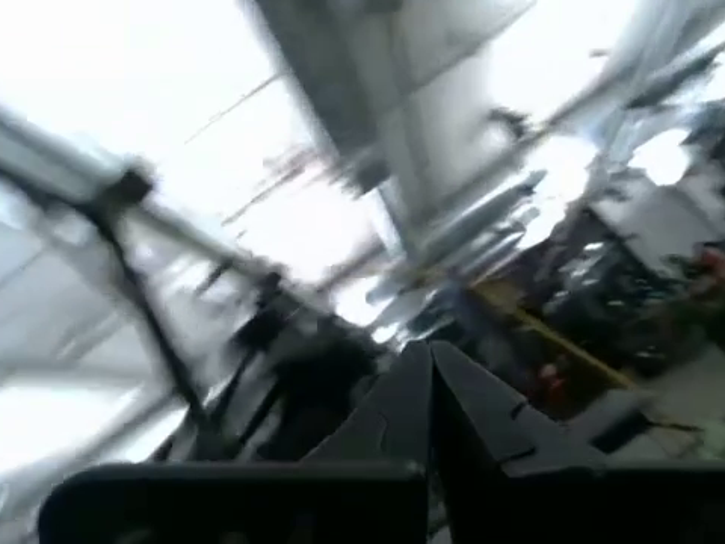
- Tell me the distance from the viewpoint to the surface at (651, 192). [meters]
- around 5.238 meters
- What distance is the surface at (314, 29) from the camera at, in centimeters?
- around 245.0 centimeters
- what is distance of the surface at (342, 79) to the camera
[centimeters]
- around 279.4 centimeters
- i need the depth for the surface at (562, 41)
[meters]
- around 3.576 meters
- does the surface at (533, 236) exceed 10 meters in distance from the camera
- no
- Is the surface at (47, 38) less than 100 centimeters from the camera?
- no
